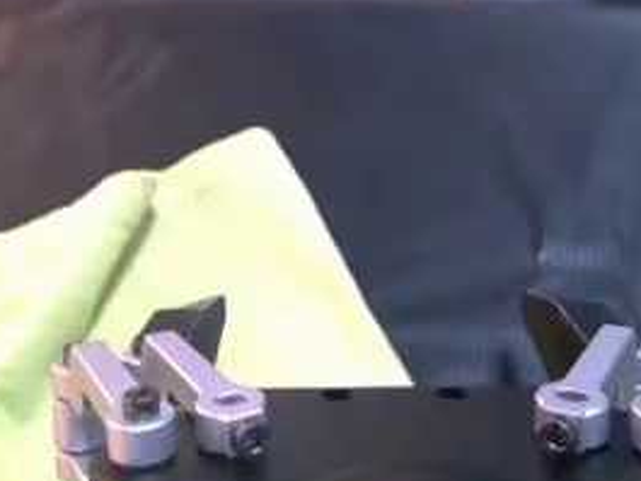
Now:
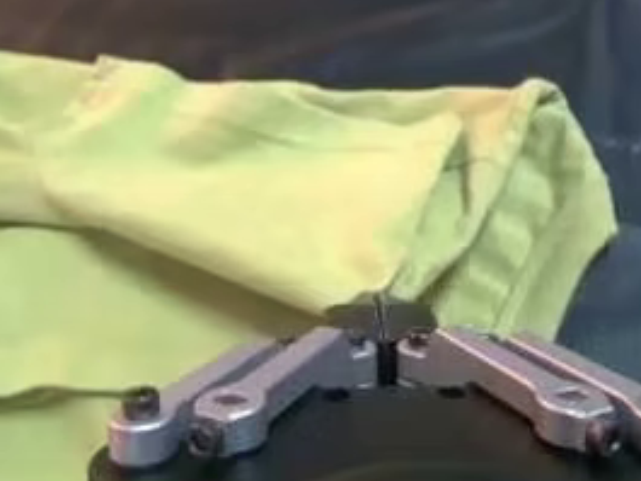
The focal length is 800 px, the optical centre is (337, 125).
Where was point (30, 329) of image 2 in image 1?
out of view
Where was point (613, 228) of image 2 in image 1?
out of view
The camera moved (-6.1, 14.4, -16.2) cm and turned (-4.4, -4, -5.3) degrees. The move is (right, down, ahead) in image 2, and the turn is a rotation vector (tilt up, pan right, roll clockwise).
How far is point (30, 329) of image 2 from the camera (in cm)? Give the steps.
Same point in image 1: out of view, so can't triangulate
Depth ≈ 28.1 cm
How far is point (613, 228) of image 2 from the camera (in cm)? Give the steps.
Same point in image 1: out of view, so can't triangulate
Depth ≈ 28.2 cm
